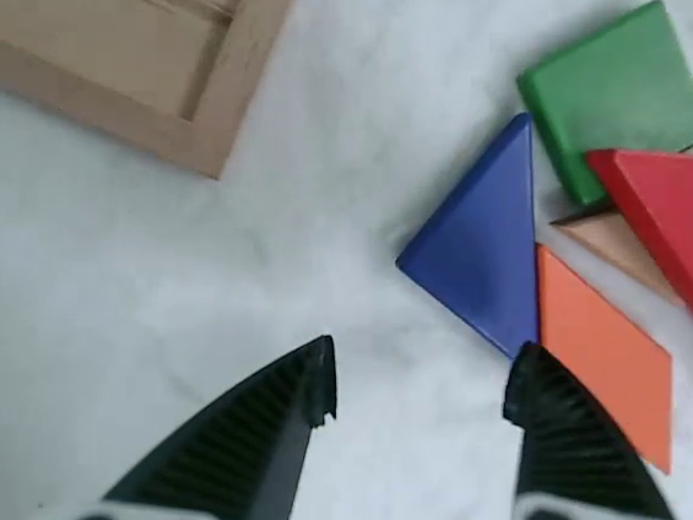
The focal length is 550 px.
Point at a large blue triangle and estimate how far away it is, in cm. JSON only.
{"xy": [470, 255], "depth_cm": 13.0}
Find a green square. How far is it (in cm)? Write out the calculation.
Location: (617, 90)
Edge pixels: (545, 144), (687, 67)
Size in the image = sqrt((687 - 545)^2 + (144 - 67)^2) = 162 px
Physical size: about 3.6 cm
Depth = focal length * physical size / size in the image = 550 * 3.6 / 162 = 12.2 cm
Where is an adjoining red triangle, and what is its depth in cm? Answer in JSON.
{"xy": [683, 200], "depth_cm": 12.4}
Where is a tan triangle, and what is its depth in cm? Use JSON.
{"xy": [606, 233], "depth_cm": 13.2}
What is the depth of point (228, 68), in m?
0.123
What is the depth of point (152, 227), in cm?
13.3
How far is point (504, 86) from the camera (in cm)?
13.3
